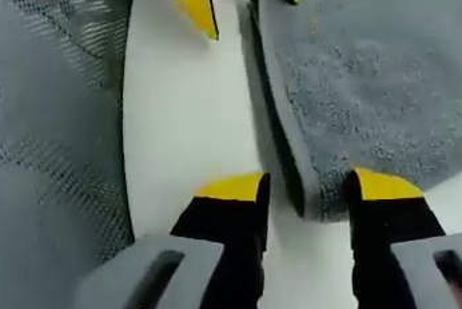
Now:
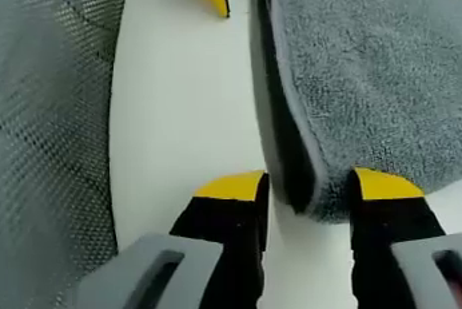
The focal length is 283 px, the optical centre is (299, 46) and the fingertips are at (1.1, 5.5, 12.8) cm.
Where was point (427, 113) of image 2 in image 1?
[418, 116]
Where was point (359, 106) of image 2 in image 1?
[351, 116]
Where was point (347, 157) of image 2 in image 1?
[346, 160]
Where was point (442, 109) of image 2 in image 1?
[432, 111]
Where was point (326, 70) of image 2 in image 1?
[317, 85]
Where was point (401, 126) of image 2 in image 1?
[393, 131]
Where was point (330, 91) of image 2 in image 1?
[323, 104]
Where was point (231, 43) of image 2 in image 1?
[227, 66]
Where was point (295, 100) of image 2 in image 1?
[289, 113]
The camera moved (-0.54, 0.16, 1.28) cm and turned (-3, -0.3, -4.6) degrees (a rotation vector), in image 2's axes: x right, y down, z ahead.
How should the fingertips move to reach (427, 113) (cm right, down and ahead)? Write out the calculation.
Match in image 1: (418, 116)
Lens distortion: too large to triangulate
Depth ≈ 15.0 cm
Right of the camera ≈ 7.5 cm
Down from the camera ≈ 3.9 cm
Offset = (right, down, depth) - fingertips = (7.5, 3.9, 15.0) - (1.1, 5.5, 12.8) = (6.4, -1.6, 2.2) cm
Between the fingers? no
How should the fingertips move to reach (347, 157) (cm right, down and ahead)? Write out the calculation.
Match in image 1: (346, 160)
Lens distortion: too large to triangulate
Depth ≈ 12.7 cm
Right of the camera ≈ 2.3 cm
Down from the camera ≈ 5.3 cm
Offset = (right, down, depth) - fingertips = (2.3, 5.3, 12.7) - (1.1, 5.5, 12.8) = (1.2, -0.2, -0.1) cm
Between the fingers? yes
